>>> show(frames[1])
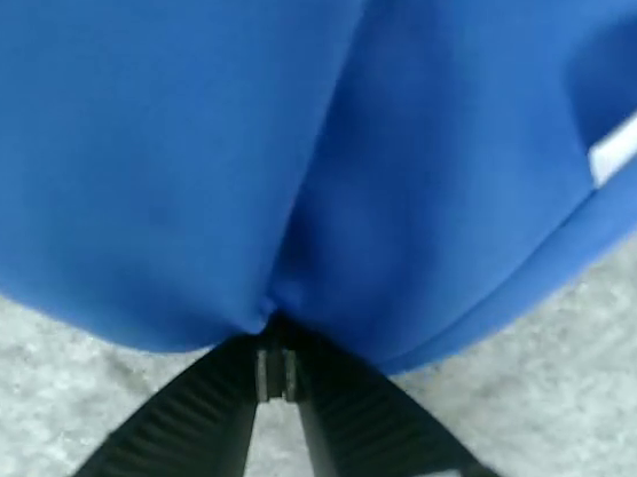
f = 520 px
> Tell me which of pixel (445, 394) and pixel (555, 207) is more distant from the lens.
Pixel (445, 394), it's more distant.
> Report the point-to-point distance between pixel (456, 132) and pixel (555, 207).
It's about 2.8 cm.
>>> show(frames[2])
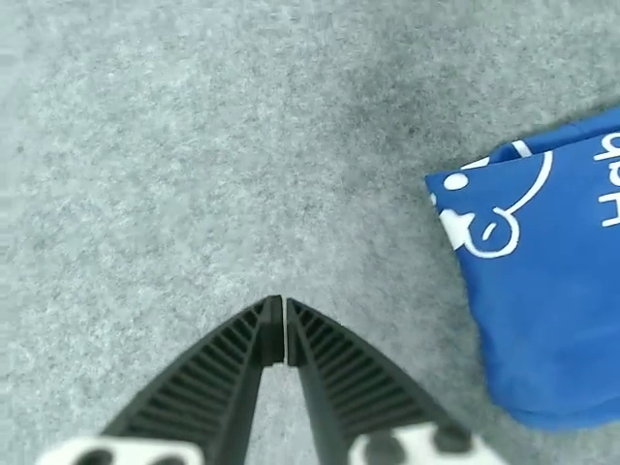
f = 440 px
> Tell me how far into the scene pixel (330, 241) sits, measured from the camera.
About 27.1 cm from the camera.
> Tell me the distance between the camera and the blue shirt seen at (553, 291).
Approximately 23.4 cm.
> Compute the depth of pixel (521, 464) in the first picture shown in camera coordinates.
Looks like 17.6 cm.
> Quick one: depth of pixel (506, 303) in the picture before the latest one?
I'd estimate 12.0 cm.
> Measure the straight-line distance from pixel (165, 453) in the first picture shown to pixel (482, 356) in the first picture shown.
My estimate is 9.0 cm.
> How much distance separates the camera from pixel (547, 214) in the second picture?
Maybe 23.6 cm.
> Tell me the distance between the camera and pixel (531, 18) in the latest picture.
Pixel (531, 18) in the latest picture sits about 26.4 cm away.
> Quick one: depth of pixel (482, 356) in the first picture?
Around 14.1 cm.
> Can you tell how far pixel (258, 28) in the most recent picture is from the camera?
Estimated at 28.0 cm.
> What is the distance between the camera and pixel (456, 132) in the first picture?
It's roughly 10.1 cm from the lens.
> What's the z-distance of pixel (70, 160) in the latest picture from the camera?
It's 28.8 cm away.
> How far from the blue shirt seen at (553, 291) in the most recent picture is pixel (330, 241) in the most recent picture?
Roughly 12.5 cm in a straight line.
